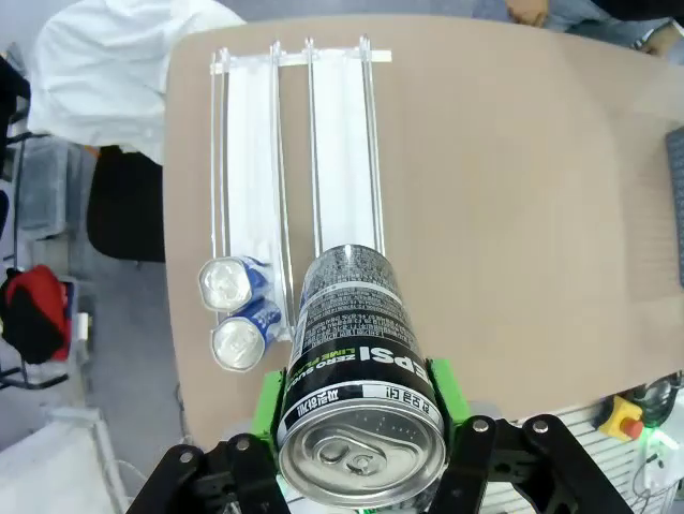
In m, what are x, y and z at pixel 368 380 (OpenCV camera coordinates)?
(0.007, 0.034, 0.105)

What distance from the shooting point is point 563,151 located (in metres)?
0.492

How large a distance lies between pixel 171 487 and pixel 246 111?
48.1 cm

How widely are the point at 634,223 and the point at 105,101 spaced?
109.6 cm

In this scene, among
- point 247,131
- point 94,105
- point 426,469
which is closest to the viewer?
point 426,469

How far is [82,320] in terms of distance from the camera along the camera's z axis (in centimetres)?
125.7

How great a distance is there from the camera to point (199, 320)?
482 mm

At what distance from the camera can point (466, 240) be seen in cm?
49.0

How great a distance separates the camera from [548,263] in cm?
49.1

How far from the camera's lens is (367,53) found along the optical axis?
474mm

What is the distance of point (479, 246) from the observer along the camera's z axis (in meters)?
0.490

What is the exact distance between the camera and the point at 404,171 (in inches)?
19.23

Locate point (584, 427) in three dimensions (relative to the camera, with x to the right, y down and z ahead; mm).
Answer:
(493, 344, 630)

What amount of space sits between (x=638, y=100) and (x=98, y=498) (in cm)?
216.5

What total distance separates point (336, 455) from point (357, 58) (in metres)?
0.501

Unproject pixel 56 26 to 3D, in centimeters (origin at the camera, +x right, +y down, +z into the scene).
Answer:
(-65.7, -53.4, 60.5)

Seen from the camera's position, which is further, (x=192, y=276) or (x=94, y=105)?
(x=94, y=105)

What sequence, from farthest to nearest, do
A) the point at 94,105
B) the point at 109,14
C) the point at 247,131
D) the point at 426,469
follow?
the point at 94,105, the point at 109,14, the point at 247,131, the point at 426,469

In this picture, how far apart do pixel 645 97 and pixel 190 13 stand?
866 millimetres

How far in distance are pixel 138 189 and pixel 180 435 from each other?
0.979m

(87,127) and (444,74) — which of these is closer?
(444,74)

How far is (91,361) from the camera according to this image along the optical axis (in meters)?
1.357

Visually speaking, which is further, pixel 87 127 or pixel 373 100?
pixel 87 127
